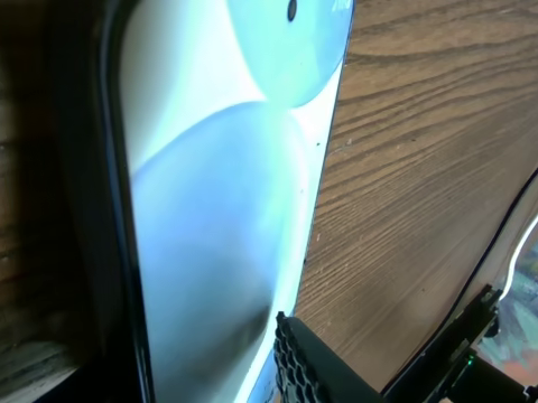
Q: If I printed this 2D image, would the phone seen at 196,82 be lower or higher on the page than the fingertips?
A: Higher.
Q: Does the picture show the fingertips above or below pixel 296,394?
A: Above.
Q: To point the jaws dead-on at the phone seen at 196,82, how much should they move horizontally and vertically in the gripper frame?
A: Left: 0.1in; up: 2.5in.
